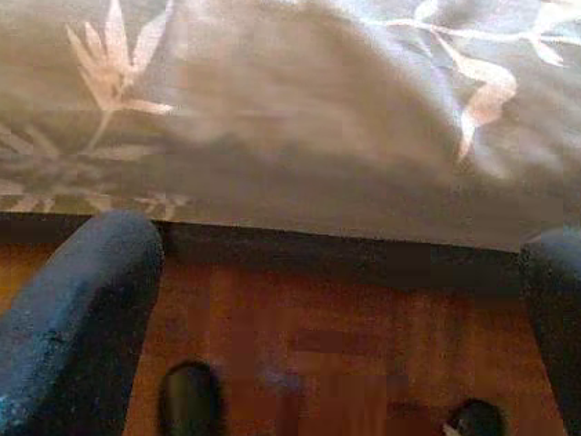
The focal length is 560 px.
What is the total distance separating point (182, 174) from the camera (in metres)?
0.314

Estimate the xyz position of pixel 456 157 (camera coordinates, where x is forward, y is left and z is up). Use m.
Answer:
(0.291, -0.087, 0.032)

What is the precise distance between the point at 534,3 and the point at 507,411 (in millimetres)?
555

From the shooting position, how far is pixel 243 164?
0.976 feet

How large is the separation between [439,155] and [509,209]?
69 mm

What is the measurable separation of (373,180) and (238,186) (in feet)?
0.259

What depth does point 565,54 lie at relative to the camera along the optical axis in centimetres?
28.6

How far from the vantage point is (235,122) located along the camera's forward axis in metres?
0.280

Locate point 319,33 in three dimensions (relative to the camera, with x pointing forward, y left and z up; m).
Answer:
(0.270, -0.014, 0.090)

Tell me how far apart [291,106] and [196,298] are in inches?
17.24

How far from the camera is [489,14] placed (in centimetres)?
28.3

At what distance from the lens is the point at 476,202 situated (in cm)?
32.0

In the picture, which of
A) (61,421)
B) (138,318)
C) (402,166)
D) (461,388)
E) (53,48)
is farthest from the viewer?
(461,388)

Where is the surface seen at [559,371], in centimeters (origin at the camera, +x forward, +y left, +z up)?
(9.0, -4.4, -2.5)

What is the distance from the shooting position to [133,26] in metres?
0.264

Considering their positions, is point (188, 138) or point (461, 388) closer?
point (188, 138)

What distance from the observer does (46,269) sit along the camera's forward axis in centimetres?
7.7

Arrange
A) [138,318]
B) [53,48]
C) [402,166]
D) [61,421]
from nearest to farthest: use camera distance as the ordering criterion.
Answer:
[61,421] → [138,318] → [53,48] → [402,166]

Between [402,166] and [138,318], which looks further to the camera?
[402,166]

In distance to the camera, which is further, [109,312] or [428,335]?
[428,335]

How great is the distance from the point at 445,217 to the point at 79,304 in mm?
300

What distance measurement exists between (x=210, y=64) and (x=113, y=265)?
0.208 m

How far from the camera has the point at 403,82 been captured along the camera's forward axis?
0.909 feet
